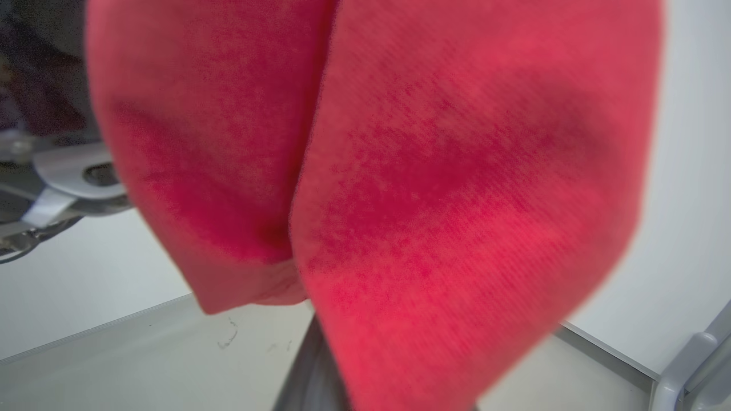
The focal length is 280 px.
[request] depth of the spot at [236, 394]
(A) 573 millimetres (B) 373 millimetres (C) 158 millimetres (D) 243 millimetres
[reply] A
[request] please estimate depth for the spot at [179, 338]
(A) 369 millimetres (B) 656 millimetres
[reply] B
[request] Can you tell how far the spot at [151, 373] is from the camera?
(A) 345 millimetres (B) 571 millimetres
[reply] B
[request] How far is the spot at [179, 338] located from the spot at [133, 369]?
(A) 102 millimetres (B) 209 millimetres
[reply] A
